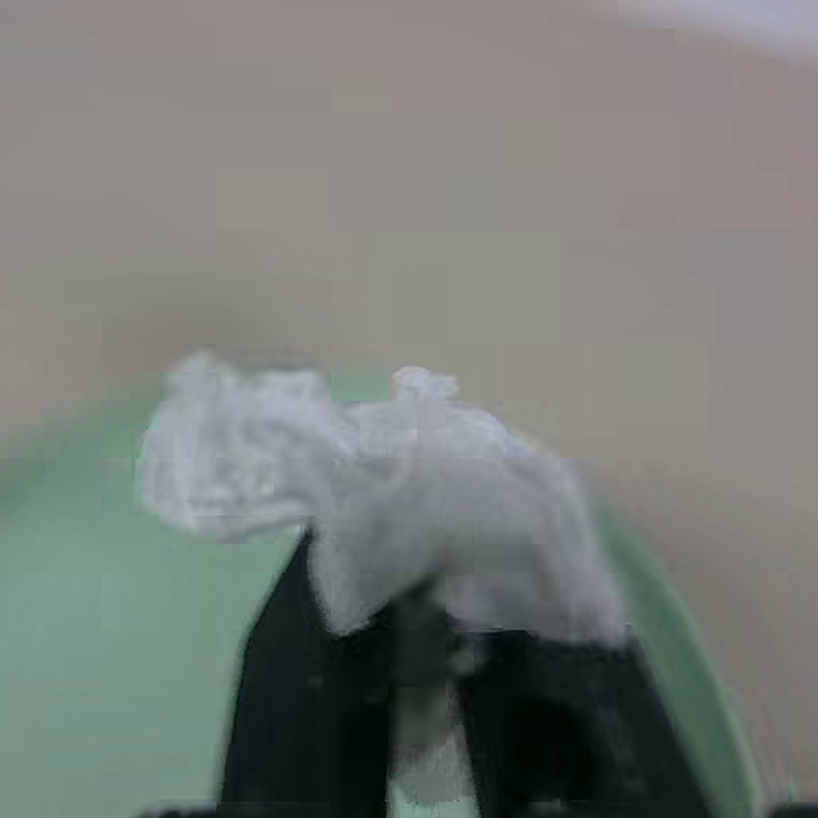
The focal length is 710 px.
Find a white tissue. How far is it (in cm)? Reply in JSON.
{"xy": [416, 487], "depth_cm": 7.3}
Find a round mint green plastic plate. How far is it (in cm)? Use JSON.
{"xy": [11, 688], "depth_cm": 16.5}
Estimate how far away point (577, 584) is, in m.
0.069
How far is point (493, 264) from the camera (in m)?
0.260
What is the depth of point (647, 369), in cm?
22.9
